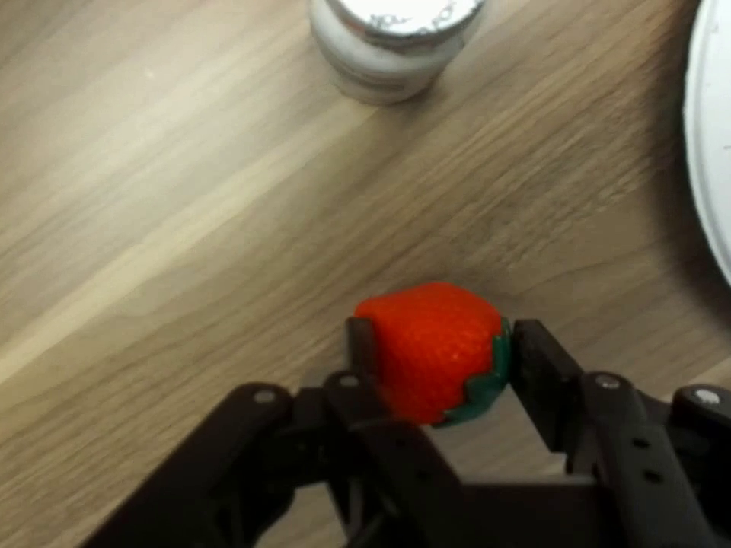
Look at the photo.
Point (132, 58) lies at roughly 19 cm from the camera.
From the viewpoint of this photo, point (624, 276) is 21 cm away.
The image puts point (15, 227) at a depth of 20 cm.
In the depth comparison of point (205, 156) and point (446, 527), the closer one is point (446, 527).
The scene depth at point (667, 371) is 22 cm.
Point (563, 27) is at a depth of 19 cm.
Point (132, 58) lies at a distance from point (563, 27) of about 15 cm.
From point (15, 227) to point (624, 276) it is 22 cm.
